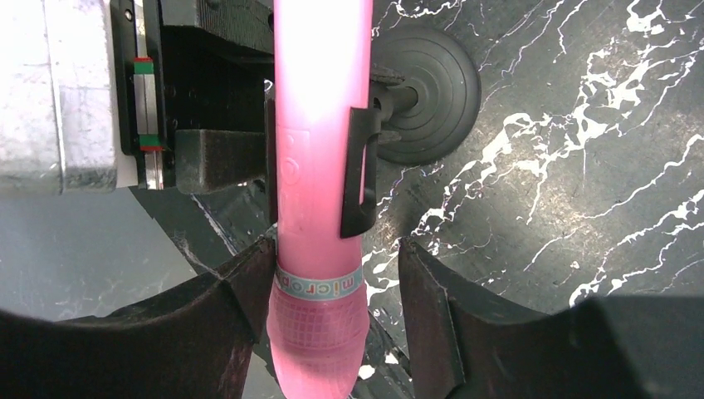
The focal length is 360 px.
Which fits the blank to make this false, closer to or farther from: 'the black hub is ___ the camera than the pink microphone'?
closer to
Which sideways error, left or right from the camera's view, does the black hub have when the gripper is the reference?
right
If I crop the image to keep only what lies left of the gripper, will the black hub still be in the crop?
no
If the image is covered over from the top downward, is the black hub hidden before the pink microphone?
yes
